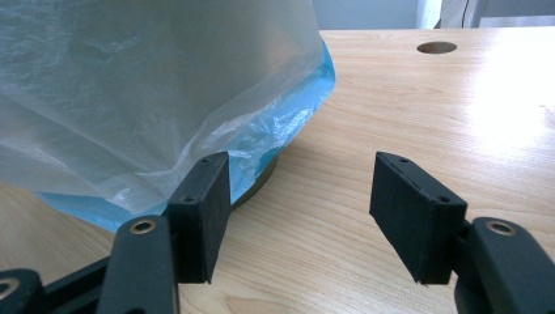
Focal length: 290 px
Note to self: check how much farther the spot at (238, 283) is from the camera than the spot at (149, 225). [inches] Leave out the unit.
4.0
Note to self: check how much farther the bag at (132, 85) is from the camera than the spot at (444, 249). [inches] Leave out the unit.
1.7
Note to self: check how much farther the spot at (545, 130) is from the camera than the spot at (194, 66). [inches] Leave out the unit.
3.4
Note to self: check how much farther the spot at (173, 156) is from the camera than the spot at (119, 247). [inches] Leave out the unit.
3.2
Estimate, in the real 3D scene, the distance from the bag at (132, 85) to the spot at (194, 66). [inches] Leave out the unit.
1.2
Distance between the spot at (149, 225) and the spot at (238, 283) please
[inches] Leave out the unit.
4.6
